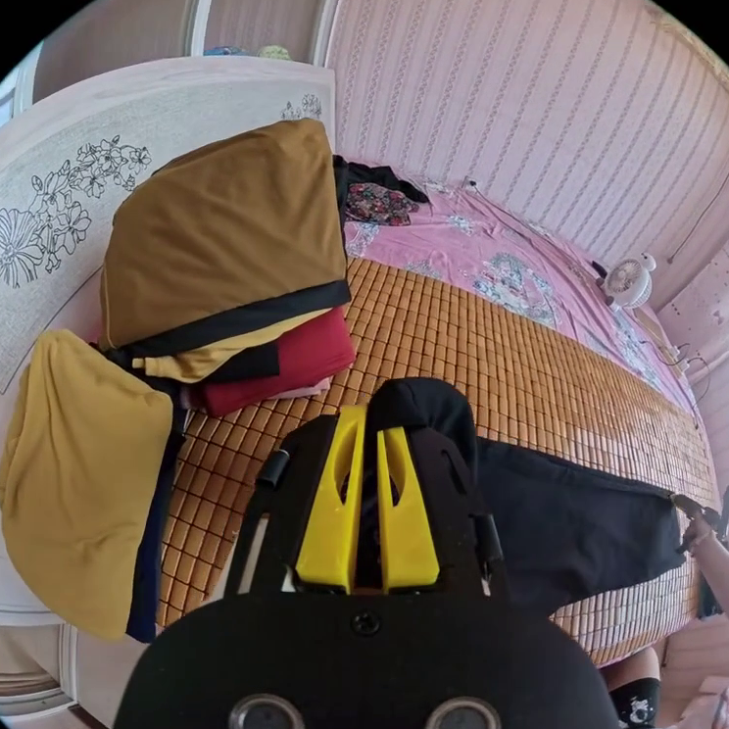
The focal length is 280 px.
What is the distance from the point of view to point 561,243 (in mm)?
1488

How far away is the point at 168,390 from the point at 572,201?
2.41 meters

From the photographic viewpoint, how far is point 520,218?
1568 mm

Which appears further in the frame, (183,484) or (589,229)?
(589,229)

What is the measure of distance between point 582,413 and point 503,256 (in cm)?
76.9

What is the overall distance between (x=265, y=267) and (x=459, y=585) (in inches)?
14.86

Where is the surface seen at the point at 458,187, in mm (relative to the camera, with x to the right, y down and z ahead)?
(612, -1224, 1629)

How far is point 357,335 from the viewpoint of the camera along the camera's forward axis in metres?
0.63

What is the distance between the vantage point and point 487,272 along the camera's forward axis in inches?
37.62

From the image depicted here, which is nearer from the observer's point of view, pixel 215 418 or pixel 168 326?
pixel 168 326

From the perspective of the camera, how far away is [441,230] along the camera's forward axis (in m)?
1.10

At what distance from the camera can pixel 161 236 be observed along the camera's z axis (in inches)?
11.30

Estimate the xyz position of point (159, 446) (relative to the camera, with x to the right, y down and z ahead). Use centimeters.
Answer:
(-24.2, 8.6, 26.1)

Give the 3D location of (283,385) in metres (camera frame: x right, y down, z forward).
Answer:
(-0.130, 0.032, 0.433)

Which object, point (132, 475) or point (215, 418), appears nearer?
point (132, 475)

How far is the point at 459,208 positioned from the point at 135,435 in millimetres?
1642

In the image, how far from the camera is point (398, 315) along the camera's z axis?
69.7 centimetres

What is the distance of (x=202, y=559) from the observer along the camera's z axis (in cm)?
31.0

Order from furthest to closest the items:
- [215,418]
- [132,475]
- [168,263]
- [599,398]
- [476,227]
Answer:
1. [476,227]
2. [599,398]
3. [215,418]
4. [168,263]
5. [132,475]

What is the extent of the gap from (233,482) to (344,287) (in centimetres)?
36.8

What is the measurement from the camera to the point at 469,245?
107.2 cm

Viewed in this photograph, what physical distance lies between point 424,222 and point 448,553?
1.27 metres

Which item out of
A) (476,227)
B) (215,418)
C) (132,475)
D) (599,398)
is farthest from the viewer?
(476,227)
